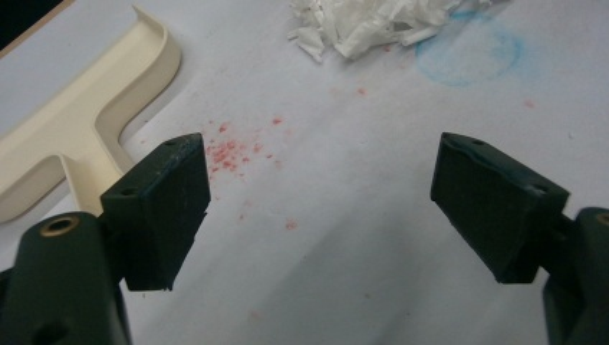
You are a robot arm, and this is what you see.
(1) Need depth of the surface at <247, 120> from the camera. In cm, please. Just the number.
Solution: 16.9
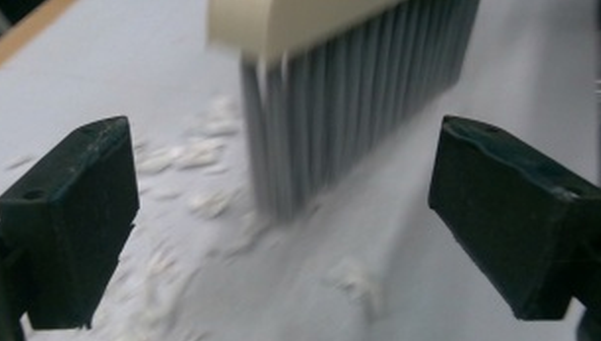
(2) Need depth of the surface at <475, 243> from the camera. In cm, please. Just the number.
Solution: 8.6
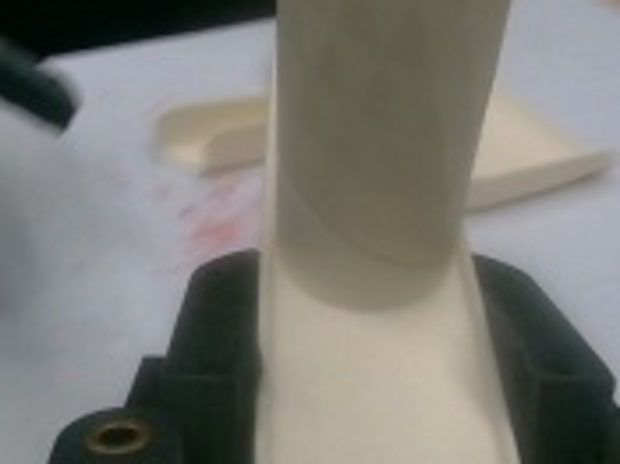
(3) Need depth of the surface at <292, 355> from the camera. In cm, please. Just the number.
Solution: 9.0
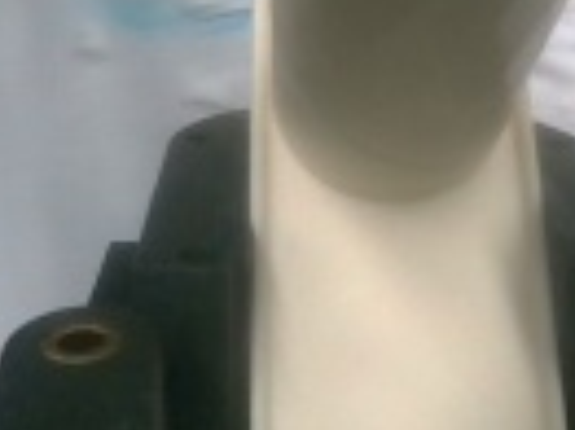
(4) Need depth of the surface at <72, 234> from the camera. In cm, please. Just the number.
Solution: 24.5
